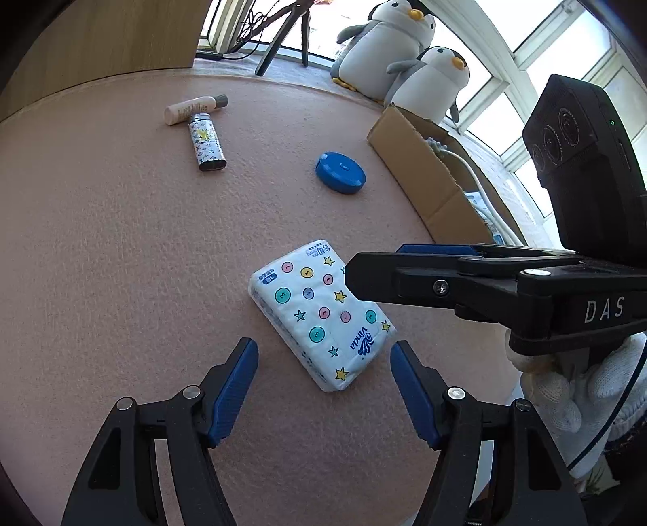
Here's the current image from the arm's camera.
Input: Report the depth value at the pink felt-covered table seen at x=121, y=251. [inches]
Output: 4 inches
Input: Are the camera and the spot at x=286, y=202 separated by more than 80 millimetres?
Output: yes
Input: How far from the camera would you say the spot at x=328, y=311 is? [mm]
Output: 127 millimetres
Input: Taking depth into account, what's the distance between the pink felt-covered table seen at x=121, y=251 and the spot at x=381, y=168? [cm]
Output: 28 centimetres
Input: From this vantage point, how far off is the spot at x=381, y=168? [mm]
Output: 282 millimetres
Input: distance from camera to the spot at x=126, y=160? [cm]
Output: 14 centimetres
